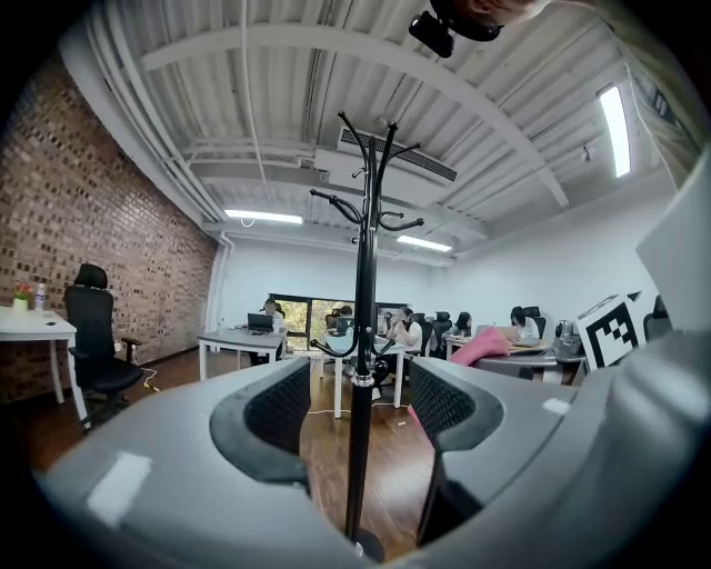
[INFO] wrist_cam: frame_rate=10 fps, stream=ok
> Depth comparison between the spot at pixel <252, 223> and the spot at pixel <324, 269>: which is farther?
spot at pixel <324, 269>
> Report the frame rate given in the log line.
The logged frame rate is 10 fps.
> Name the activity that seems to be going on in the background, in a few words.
People working at desks
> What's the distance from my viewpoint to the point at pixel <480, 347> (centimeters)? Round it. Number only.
16
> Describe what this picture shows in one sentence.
A fisheye view of an office with a brick wall on the left, a black coat rack standing in the middle, and several people sitting at desks in the background.
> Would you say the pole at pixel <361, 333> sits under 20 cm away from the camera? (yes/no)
no
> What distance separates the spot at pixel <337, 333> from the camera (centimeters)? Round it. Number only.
230
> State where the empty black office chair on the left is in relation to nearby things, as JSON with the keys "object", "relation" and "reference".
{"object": "black office chair", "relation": "next to", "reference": "white desk"}
